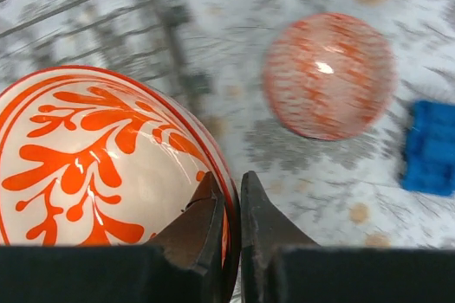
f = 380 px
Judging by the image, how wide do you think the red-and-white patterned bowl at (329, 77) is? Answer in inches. ~4.7 inches
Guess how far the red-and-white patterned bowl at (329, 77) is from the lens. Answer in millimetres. ~392 millimetres
